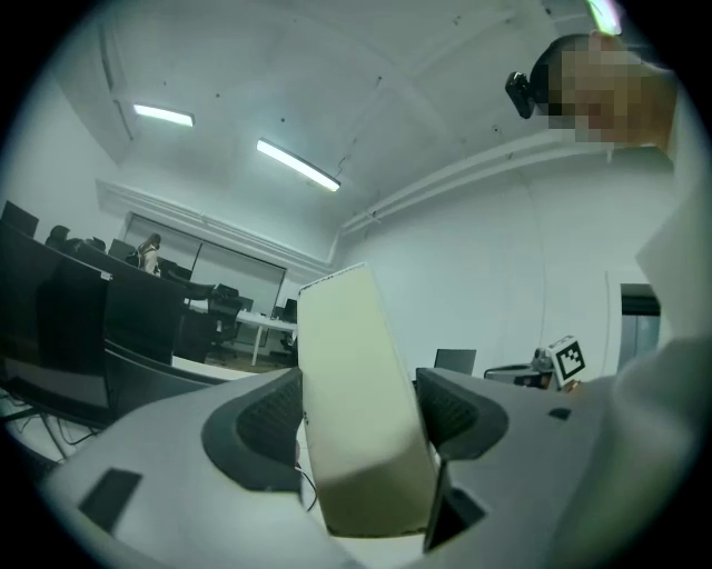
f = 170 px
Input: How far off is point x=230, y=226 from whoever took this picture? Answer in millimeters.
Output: 2205mm
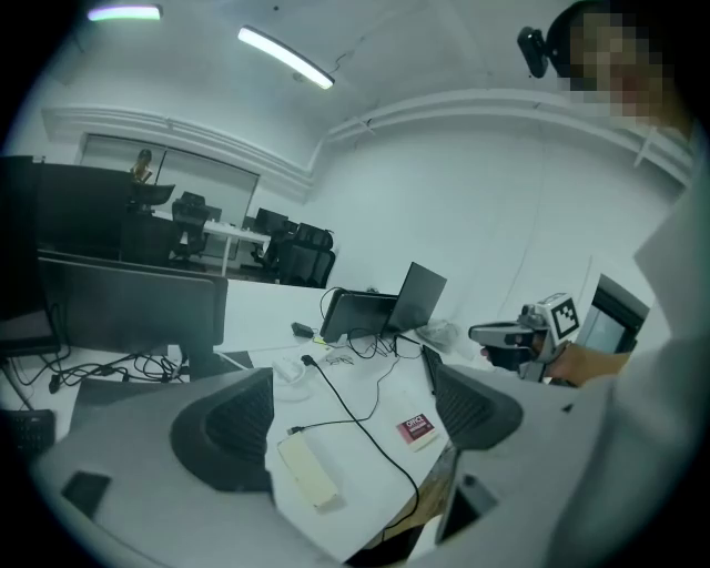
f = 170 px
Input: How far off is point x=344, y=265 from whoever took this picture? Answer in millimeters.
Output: 2274mm
